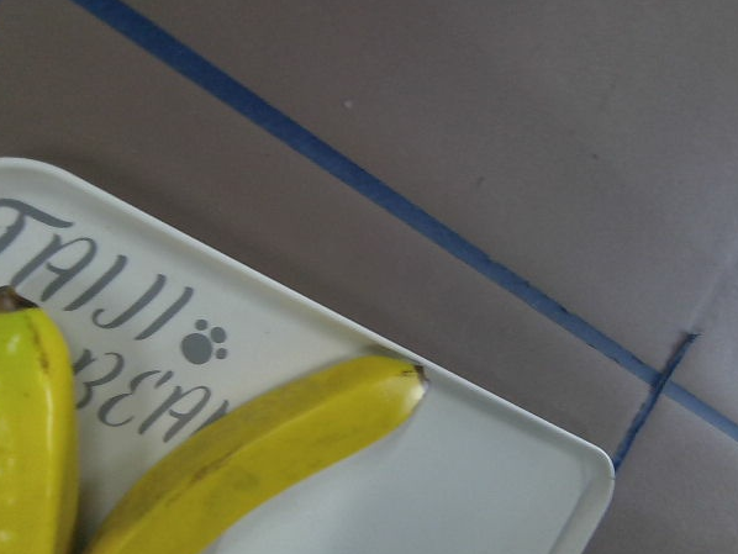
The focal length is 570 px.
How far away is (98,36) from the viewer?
0.208 metres

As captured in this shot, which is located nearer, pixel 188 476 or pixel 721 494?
pixel 188 476

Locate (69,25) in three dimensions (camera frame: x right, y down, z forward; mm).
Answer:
(-106, -89, 204)

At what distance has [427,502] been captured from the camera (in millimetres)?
311

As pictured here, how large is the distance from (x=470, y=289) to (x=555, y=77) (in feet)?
0.377

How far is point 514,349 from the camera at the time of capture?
314 millimetres

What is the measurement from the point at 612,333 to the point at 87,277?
0.925ft

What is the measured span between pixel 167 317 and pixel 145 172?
0.059 meters

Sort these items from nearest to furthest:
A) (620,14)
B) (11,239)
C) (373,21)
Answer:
(11,239), (373,21), (620,14)

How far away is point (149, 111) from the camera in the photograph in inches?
8.66

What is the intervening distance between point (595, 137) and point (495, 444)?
176mm

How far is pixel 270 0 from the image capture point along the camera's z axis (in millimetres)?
228

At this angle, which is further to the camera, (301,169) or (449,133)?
(449,133)

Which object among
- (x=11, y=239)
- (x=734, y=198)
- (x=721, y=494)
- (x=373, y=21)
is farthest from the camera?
(x=721, y=494)

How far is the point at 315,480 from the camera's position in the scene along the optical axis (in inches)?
11.07

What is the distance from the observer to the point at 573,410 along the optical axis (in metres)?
0.341

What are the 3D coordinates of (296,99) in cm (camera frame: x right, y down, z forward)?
(-3.0, -7.4, 24.0)

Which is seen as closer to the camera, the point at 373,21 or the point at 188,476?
the point at 188,476

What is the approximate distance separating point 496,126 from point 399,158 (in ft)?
0.179

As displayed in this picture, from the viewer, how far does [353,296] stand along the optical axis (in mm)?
270

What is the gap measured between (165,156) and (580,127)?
0.206 metres

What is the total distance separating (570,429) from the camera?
13.51 inches

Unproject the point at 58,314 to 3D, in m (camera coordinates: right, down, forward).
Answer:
(-0.118, 0.014, 0.221)
